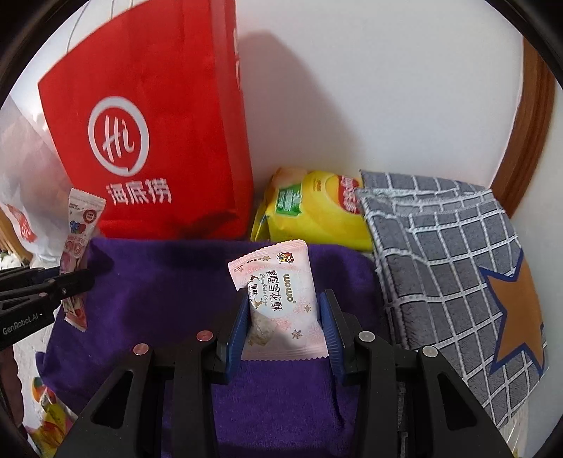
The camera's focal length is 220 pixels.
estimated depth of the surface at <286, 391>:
142 mm.
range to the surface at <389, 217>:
195 mm.
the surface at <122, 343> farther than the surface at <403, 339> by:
27 mm.
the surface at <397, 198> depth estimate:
226 mm.
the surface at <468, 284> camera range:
176 mm.
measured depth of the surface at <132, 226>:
217 mm.
